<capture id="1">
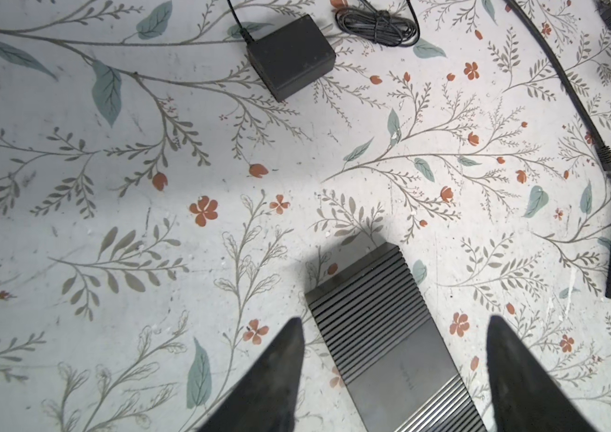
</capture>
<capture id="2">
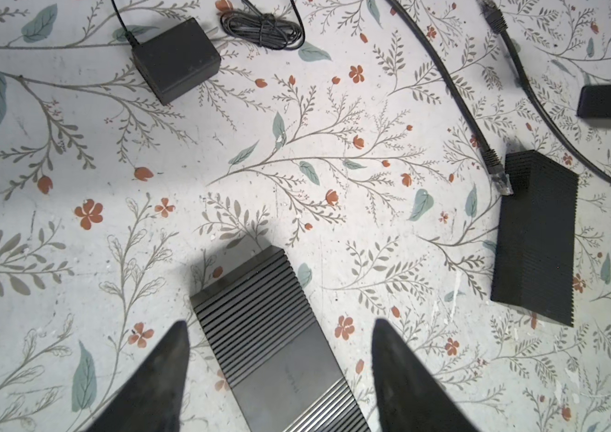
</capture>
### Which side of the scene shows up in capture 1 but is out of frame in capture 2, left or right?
Left

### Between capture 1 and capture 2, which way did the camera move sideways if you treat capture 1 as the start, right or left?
Right

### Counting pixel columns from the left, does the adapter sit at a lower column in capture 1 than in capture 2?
No

